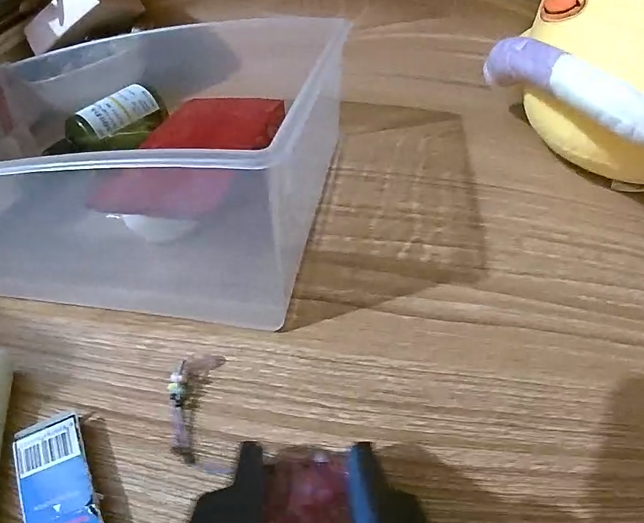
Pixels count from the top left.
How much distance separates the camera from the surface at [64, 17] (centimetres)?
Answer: around 26.5 centimeters
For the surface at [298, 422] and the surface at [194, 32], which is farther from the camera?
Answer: the surface at [194, 32]
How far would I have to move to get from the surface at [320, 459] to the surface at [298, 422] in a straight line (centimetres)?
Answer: around 1.6 centimeters
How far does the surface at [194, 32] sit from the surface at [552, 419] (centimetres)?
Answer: around 25.8 centimeters
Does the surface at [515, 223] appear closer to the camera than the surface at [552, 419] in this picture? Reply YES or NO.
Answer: NO
